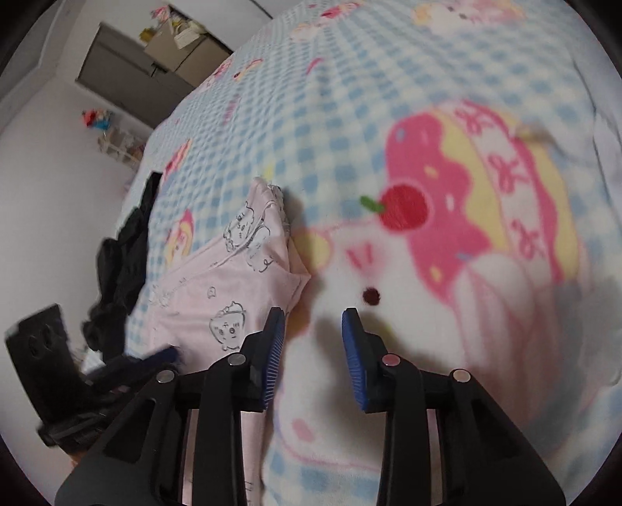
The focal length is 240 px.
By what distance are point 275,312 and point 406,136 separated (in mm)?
130

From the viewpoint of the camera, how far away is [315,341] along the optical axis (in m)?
0.132

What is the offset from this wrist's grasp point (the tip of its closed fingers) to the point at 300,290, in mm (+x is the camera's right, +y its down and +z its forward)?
(-7, -14, 18)

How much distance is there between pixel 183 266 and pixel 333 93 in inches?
9.83

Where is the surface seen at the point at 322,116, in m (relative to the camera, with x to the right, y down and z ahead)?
(0.012, -0.128, 0.197)

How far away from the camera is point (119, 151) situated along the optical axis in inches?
69.35

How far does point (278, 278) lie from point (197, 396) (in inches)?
3.54

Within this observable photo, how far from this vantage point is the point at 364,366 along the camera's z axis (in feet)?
0.249

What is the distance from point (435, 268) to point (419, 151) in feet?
0.229

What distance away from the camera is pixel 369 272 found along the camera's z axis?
0.434 feet

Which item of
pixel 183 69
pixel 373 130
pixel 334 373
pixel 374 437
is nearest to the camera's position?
pixel 374 437

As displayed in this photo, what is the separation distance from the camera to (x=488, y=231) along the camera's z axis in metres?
0.090

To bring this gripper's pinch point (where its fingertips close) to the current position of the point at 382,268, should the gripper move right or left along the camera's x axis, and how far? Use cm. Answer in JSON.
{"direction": "right", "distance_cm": 3.9}

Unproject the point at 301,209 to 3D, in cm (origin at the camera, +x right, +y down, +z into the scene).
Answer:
(-0.6, -3.2, 17.4)

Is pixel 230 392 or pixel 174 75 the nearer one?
pixel 230 392

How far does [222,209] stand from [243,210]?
0.213 feet

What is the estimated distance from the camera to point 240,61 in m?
0.639

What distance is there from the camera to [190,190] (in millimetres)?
355

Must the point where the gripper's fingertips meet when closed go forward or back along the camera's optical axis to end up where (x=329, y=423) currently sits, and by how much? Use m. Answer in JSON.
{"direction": "back", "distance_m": 0.025}

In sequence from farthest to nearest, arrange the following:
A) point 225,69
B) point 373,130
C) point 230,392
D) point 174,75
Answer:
point 174,75 → point 225,69 → point 373,130 → point 230,392

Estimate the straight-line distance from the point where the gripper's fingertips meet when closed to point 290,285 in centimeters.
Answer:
2.6

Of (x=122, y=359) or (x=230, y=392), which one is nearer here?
(x=230, y=392)

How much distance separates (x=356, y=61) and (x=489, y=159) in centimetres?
19.9

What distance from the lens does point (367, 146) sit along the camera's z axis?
154mm

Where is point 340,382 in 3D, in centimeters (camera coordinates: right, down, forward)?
(1.7, 6.8, 11.4)

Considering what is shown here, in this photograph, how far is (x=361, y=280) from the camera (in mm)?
134

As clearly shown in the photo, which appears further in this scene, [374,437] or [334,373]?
[334,373]
